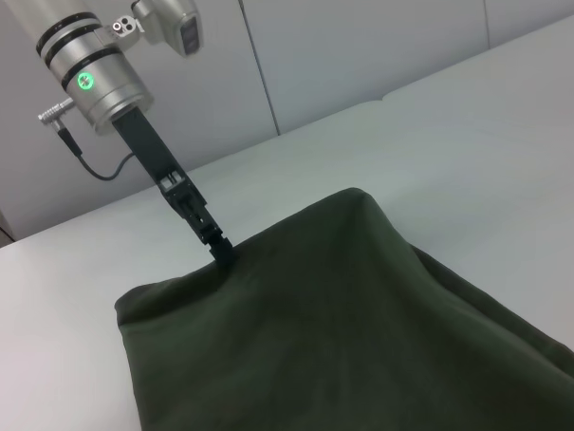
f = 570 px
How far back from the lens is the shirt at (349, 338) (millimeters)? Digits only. 408
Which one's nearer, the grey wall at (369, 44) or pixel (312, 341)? pixel (312, 341)
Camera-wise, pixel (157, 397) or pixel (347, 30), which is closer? pixel (157, 397)
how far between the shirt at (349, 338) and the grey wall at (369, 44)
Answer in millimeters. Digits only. 603
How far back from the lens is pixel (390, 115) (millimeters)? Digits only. 811
